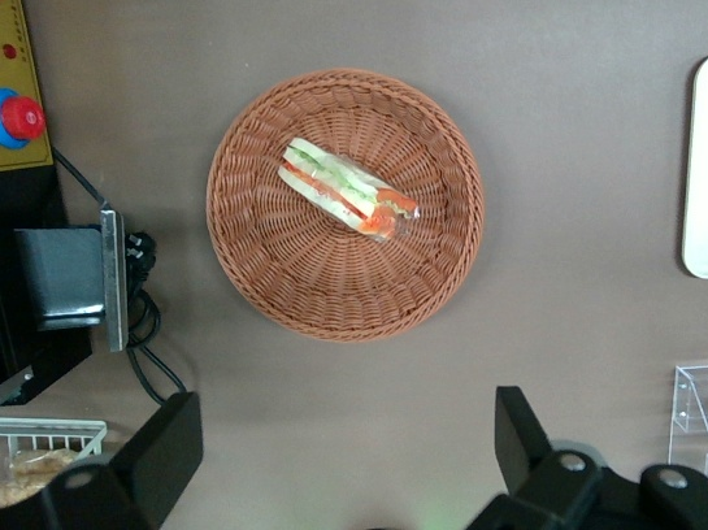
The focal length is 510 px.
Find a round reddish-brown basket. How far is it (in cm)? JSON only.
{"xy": [328, 282], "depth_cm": 59.1}
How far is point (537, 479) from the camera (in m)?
0.100
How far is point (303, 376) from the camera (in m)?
0.632
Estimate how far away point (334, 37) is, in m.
0.554
